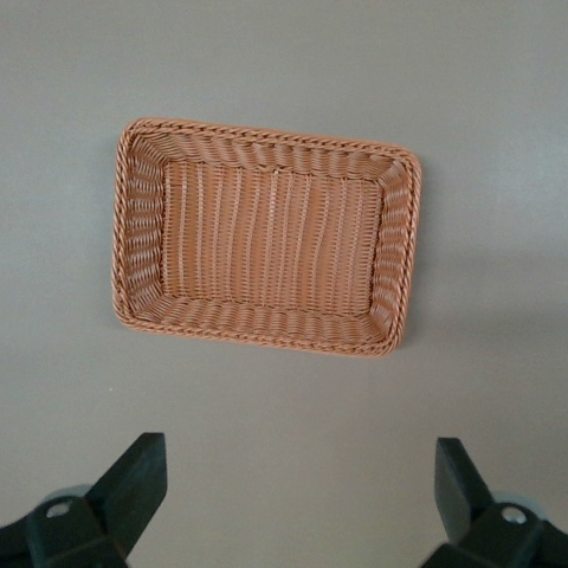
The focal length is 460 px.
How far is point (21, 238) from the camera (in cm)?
58.6
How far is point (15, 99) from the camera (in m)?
0.56
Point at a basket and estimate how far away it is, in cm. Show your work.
Pixel: (264, 237)
Edges: (115, 220), (413, 254)
Apparent span = √((413 - 115)² + (254 - 220)²) = 300 px
True span ≈ 34.5 cm
Distance from the camera = focal length × true span / apparent span = 460 × 34.5 / 300 = 52.9 cm
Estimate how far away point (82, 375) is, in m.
0.61
